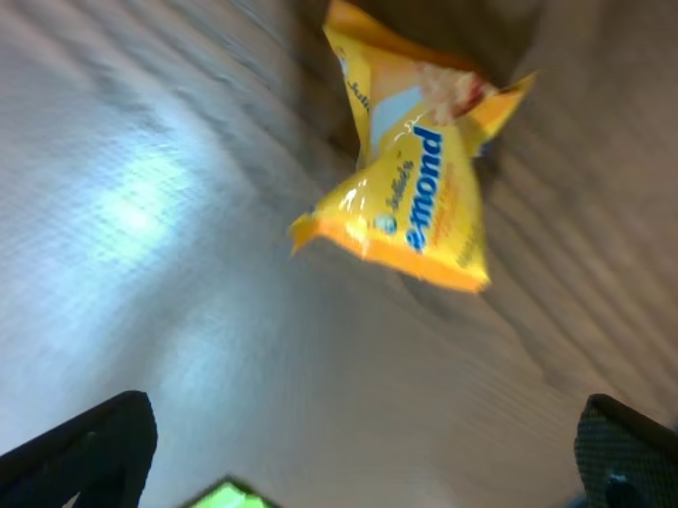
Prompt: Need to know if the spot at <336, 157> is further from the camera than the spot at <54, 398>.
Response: no

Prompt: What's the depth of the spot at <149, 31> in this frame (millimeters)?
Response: 137 mm

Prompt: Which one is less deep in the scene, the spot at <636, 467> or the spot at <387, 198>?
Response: the spot at <636, 467>

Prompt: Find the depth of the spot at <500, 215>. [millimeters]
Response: 173 mm

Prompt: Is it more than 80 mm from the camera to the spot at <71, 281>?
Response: yes

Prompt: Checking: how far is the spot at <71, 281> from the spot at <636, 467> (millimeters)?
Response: 182 mm

